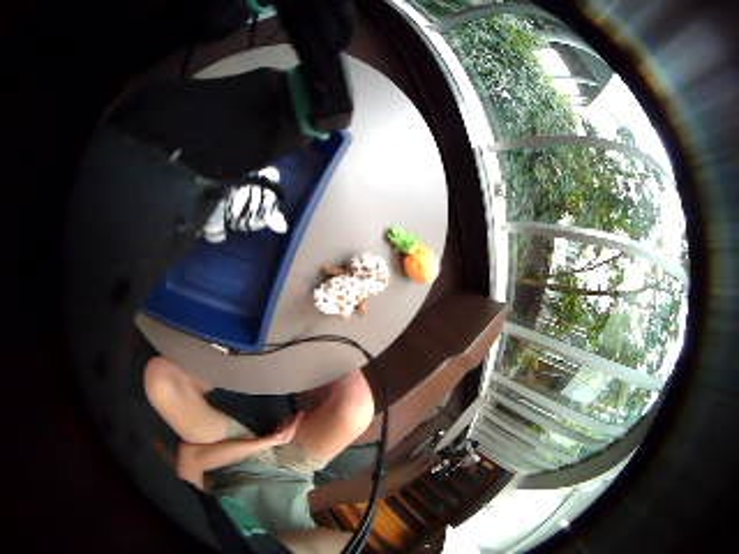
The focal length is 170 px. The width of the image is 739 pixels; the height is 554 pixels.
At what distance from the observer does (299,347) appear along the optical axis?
14.10 inches

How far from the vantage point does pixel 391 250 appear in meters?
0.45

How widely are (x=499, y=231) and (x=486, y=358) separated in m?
1.39

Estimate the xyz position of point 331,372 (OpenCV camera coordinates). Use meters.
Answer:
(-0.117, 0.284, 0.414)

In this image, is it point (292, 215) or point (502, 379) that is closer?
point (292, 215)

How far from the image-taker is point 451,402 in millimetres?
2084

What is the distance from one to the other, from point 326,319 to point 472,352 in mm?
920

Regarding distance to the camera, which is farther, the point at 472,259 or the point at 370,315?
the point at 472,259

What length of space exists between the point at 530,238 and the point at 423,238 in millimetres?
1277

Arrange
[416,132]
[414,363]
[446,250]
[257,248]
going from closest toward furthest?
[257,248], [416,132], [414,363], [446,250]

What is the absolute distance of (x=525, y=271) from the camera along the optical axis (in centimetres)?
123.5

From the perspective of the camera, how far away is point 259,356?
0.31 m

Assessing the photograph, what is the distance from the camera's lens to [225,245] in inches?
9.72

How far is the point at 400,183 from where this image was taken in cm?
42.2

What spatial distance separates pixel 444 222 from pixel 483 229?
0.87 m

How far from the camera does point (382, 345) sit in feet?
1.61

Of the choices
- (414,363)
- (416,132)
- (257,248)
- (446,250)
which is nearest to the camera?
(257,248)

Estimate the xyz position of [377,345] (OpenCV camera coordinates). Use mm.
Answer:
(7, 228, 482)

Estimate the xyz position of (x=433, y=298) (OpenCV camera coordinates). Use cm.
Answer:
(44.4, 24.7, 128.9)

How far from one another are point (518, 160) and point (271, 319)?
1.61 m

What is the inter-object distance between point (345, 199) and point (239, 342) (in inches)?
13.13

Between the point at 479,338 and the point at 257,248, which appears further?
the point at 479,338

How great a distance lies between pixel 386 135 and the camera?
0.37m
